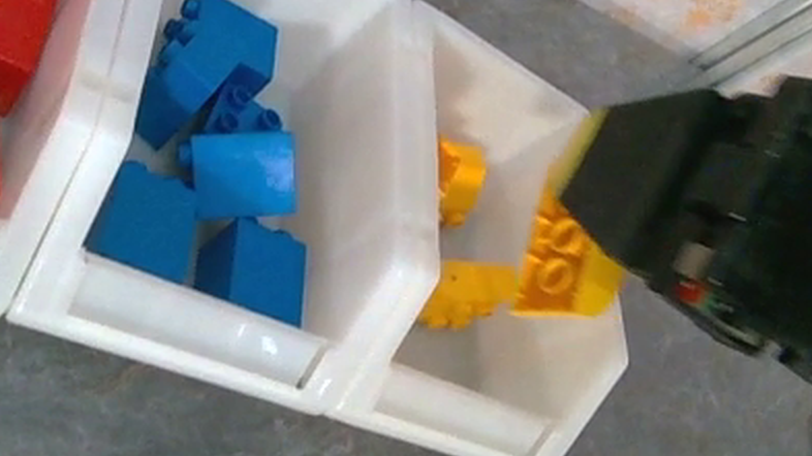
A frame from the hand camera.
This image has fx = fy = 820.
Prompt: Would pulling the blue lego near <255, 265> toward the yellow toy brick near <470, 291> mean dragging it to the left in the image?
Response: No.

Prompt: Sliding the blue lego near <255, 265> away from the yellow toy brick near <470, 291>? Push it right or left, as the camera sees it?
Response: Left.

